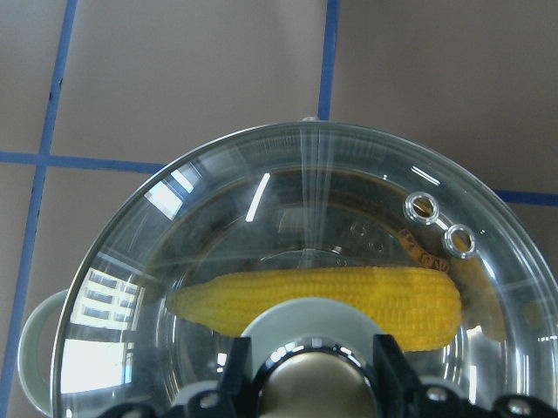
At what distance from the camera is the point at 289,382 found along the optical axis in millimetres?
133

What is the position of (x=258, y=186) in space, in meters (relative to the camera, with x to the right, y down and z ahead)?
(-0.016, -0.012, 0.243)

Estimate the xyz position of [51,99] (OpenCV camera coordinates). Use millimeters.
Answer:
(-212, -97, 365)

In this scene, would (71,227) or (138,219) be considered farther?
(71,227)

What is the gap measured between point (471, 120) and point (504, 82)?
1.81 inches

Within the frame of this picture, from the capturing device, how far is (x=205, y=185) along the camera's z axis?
228mm

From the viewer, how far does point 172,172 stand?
218mm

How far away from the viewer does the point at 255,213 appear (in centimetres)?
25.8

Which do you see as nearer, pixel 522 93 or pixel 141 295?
pixel 141 295

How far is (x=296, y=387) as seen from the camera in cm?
13.2

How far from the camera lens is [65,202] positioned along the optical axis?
1.150 feet

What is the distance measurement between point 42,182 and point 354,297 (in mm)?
290

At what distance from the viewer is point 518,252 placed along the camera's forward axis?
0.188 m

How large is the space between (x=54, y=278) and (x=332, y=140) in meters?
0.276

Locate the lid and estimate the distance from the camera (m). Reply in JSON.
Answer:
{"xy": [261, 199], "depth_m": 0.249}

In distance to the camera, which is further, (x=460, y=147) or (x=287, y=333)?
(x=460, y=147)

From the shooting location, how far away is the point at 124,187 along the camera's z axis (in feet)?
1.147

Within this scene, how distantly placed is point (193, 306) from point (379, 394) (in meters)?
0.145
